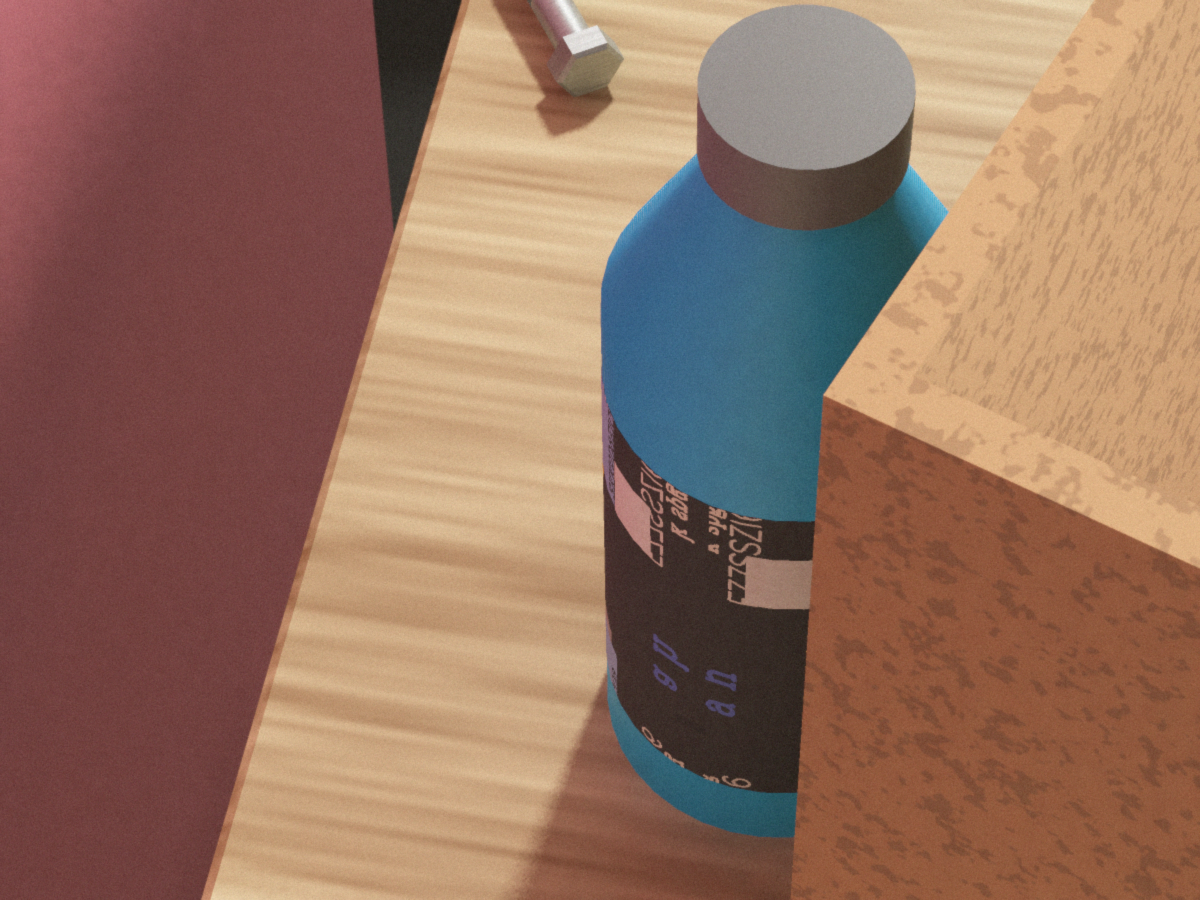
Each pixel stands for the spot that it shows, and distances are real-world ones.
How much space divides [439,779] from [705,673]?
0.066 m

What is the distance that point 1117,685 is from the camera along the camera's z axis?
1.326 ft

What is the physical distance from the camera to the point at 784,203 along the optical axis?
49.8 cm

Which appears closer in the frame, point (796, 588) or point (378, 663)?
point (796, 588)

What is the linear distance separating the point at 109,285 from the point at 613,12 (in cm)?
11.5

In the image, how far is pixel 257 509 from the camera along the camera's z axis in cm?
90.2

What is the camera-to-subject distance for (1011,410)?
445 mm

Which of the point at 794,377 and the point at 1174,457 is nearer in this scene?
the point at 794,377

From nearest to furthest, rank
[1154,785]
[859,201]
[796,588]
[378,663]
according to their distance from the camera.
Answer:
[1154,785] < [859,201] < [796,588] < [378,663]

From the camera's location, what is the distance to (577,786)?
618 mm

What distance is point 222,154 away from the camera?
81.0 centimetres

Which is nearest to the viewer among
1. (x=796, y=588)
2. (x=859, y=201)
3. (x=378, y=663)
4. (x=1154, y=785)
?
(x=1154, y=785)

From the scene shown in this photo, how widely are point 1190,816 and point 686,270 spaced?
0.439 ft

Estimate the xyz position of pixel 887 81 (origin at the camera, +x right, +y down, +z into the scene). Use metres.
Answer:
(0.039, -0.051, 0.500)

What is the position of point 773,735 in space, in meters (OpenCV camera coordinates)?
(0.028, 0.046, 0.585)

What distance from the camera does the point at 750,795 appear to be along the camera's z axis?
60.1 cm

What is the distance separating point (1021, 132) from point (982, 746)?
0.073 m

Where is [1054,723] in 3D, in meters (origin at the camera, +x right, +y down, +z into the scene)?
(0.052, 0.031, 0.417)

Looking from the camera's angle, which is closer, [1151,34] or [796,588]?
[1151,34]

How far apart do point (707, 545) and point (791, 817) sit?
78 millimetres

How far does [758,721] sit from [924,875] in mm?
123

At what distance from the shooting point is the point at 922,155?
698mm

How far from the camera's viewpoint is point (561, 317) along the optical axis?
2.219 ft
